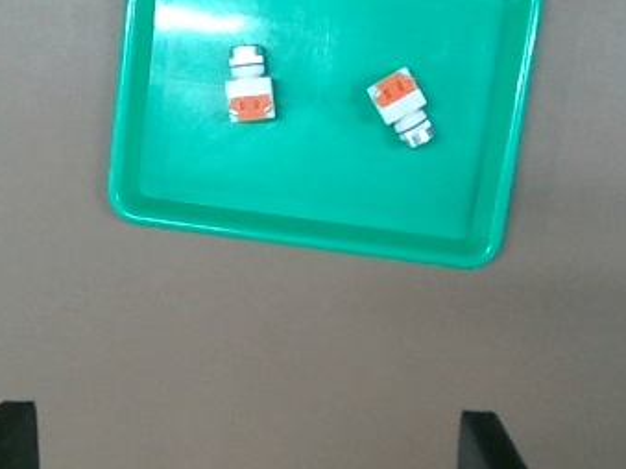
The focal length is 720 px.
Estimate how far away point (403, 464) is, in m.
0.657
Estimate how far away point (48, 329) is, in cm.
65.0
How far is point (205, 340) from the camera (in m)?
0.647
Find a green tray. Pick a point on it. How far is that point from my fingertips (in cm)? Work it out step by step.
Where the fingertips would meet: at (248, 452), depth: about 16.4 cm
Green tray: at (344, 15), depth: about 60.4 cm
Forward = object depth - fingertip depth = 60.4 - 16.4 = 44.0 cm
Right of the fingertips: about 5.3 cm
Down from the fingertips: about -20.2 cm
Distance = sqrt(forward^2 + right^2 + down^2) = sqrt(44.0^2 + 5.3^2 + (-20.2)^2) = 48.7 cm
